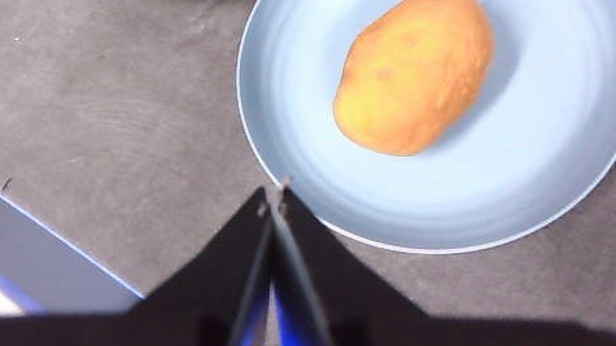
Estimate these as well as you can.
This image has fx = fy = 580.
To turn away from the potato, should the wrist camera pan left or right?
A: right B: left
Answer:
B
Would shoving the plate at 547,156 rightward bring it closer to the middle of the picture?
A: no B: yes
Answer:
A
Pushing it toward the image centre, which direction does the plate at 547,156 go: left or right?
A: right B: left
Answer:
B
